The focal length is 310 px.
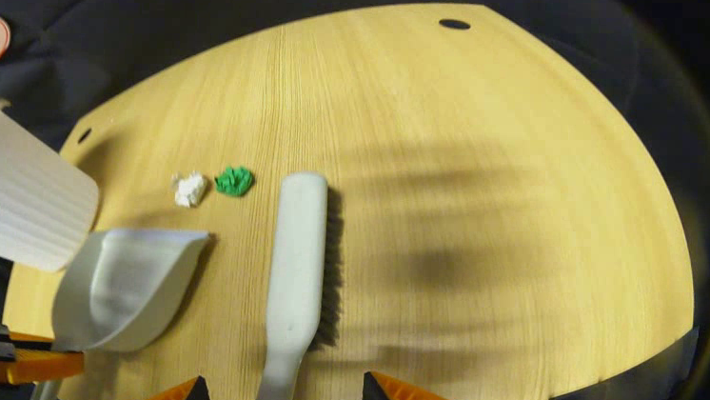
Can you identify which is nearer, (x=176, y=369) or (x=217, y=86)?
(x=176, y=369)

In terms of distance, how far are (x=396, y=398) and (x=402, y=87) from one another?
1.166 ft

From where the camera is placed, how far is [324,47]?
466mm

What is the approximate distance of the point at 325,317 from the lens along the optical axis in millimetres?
214

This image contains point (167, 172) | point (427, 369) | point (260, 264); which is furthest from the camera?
point (167, 172)

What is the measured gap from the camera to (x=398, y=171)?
285 millimetres

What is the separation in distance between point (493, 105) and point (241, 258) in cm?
32.5

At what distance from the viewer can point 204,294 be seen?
0.800 ft

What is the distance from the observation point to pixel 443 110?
0.322m

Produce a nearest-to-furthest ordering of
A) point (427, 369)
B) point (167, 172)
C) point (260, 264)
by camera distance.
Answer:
1. point (427, 369)
2. point (260, 264)
3. point (167, 172)

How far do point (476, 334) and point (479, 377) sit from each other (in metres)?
0.034

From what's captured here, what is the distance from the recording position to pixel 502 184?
0.255 m

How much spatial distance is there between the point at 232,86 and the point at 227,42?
256 millimetres

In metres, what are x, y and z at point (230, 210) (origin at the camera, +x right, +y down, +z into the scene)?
(-0.121, 0.010, 0.294)

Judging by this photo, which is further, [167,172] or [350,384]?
[167,172]

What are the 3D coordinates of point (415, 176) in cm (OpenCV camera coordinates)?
(5.4, -2.5, 27.8)

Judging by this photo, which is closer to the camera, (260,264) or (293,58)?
(260,264)

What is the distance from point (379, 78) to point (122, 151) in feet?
1.409

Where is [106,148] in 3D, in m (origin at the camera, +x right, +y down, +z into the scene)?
(-0.461, -0.149, 0.467)

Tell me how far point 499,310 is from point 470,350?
3.9cm

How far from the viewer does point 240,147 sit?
0.350m

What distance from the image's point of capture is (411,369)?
0.599 ft

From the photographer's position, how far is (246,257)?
26.1 cm
